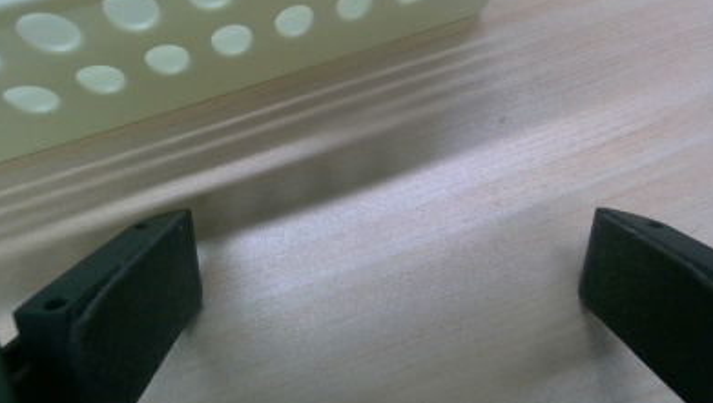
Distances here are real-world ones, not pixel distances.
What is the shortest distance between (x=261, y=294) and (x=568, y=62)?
11.0 cm

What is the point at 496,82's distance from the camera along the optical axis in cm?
11.5

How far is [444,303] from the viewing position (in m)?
0.098

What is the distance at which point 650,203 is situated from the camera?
0.347 feet

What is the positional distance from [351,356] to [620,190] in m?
0.083

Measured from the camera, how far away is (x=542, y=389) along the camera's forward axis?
0.092 metres

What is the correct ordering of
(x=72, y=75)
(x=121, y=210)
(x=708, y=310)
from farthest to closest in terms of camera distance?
1. (x=121, y=210)
2. (x=72, y=75)
3. (x=708, y=310)

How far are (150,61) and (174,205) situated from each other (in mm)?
36

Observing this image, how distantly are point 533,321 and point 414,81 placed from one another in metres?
0.072

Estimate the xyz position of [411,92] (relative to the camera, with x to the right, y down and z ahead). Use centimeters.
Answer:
(1.6, -3.2, 11.4)

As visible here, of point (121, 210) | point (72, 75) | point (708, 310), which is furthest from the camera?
point (121, 210)

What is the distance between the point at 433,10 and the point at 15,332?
0.133 metres

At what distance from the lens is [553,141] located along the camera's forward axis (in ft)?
0.362

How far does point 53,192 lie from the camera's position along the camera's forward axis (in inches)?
4.08

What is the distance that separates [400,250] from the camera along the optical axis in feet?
0.331

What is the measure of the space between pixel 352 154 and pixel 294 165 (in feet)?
0.053

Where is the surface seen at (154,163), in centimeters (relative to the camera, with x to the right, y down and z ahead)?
(-5.5, -1.0, 10.6)

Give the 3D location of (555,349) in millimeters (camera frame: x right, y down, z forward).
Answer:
(47, 35, 95)

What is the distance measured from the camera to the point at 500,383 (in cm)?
9.3

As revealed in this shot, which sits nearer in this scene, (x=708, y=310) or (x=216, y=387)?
(x=708, y=310)

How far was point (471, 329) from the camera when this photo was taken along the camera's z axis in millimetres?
96

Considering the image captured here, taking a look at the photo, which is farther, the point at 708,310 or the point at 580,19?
the point at 580,19
